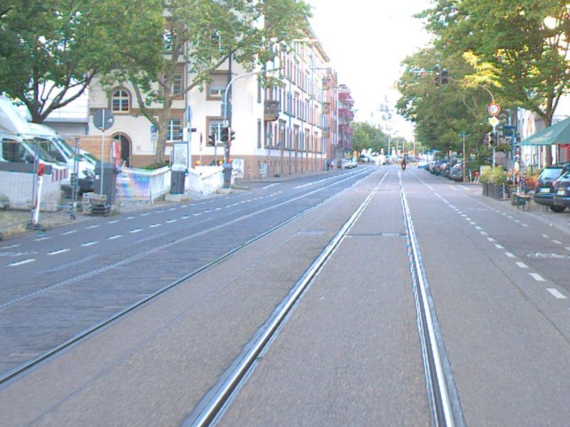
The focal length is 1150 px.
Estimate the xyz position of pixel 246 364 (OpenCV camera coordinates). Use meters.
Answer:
(-0.28, 1.07, 8.72)

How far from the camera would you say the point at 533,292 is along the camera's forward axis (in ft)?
45.2

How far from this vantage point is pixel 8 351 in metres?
9.70

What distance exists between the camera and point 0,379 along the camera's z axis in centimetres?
866

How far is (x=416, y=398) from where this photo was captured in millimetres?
7453

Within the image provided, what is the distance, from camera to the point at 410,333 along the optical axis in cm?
1026

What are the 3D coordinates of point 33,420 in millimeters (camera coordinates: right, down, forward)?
(-1456, 1151, 7036)

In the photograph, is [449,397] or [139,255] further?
[139,255]

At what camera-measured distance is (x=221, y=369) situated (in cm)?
866

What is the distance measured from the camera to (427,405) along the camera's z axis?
23.9 feet

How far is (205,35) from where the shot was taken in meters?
73.1

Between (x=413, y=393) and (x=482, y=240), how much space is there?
51.8 ft

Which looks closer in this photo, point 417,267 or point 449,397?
point 449,397

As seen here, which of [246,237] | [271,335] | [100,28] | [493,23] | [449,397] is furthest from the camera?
[100,28]

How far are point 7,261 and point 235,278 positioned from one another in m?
5.62

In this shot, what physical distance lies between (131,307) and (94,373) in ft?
13.4

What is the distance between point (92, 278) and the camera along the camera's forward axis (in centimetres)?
1575

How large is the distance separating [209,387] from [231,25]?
222 feet

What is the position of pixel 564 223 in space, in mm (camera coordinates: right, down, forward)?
(7288, 258, 29542)

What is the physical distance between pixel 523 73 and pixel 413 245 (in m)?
30.8

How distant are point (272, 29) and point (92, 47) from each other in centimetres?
3609

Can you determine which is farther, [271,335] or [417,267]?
[417,267]

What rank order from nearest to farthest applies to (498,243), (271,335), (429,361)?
(429,361)
(271,335)
(498,243)
